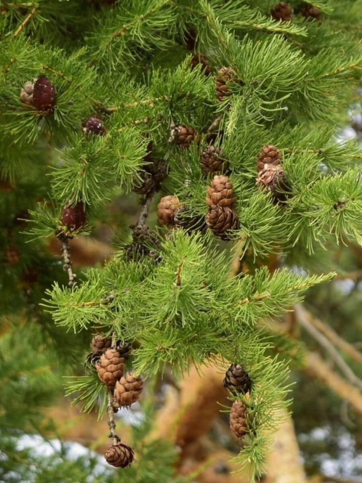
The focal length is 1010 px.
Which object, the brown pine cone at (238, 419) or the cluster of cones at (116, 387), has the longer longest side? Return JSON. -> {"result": "cluster of cones"}
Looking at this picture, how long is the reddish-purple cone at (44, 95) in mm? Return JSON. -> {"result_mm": 27}
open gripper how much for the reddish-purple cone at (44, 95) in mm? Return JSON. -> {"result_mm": 15}
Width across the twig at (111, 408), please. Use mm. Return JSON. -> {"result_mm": 4}
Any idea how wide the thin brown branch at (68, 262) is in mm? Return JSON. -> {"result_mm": 5}
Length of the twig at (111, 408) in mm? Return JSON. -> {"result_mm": 71}
